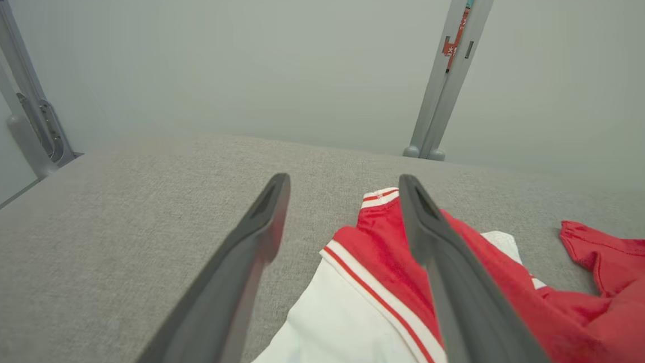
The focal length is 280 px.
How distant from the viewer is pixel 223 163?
33.2 cm

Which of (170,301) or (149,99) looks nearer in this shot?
(170,301)

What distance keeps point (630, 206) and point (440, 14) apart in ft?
1.476

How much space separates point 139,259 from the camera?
0.721ft

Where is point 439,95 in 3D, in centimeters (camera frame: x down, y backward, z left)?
(-19.8, -60.9, -27.0)

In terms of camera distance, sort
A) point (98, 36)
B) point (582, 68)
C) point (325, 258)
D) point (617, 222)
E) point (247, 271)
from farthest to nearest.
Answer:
1. point (98, 36)
2. point (582, 68)
3. point (617, 222)
4. point (325, 258)
5. point (247, 271)

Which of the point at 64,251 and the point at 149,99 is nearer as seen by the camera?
the point at 64,251

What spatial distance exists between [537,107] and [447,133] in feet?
0.681

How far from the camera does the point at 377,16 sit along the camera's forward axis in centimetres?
52.8

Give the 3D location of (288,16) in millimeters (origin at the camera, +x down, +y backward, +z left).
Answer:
(-341, -546, 71)

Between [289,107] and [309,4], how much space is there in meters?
0.225

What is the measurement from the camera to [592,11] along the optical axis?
473 mm

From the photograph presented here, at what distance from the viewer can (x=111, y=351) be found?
169mm

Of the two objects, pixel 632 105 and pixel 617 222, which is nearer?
pixel 617 222

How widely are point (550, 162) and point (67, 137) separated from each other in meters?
1.338

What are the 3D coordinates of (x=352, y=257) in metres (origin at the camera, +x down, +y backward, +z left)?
(0.058, -0.211, -0.023)

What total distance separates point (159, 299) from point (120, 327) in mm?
26

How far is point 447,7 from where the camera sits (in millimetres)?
504

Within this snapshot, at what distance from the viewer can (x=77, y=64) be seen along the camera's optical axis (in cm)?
65.4

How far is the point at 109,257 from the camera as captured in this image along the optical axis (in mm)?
220

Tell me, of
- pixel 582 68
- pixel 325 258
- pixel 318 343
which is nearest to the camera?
pixel 318 343

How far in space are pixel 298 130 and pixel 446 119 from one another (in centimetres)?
36.7

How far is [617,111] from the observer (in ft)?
1.892
